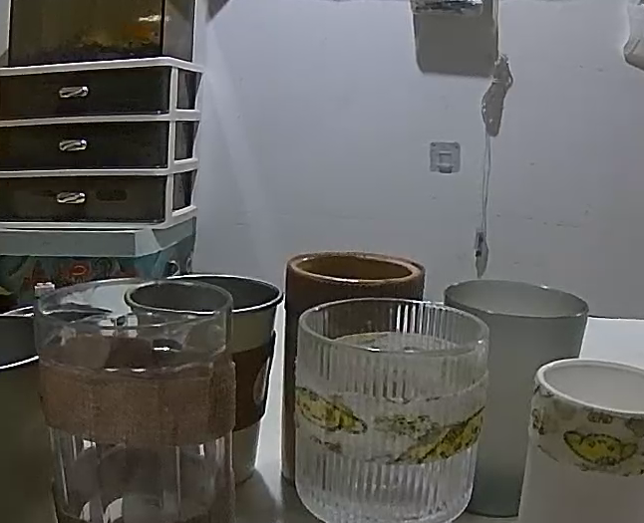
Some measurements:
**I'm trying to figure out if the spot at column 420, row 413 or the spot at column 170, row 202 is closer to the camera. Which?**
The spot at column 420, row 413

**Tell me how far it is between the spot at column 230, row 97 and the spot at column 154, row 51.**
0.22m

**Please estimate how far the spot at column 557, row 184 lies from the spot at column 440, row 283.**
0.29m

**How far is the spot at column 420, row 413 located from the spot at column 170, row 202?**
1.05m

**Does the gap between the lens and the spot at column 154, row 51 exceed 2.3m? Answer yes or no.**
No

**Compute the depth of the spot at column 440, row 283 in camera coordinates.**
1.40m

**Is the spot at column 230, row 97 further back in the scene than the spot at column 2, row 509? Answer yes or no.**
Yes

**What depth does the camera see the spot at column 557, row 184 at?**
1.33m

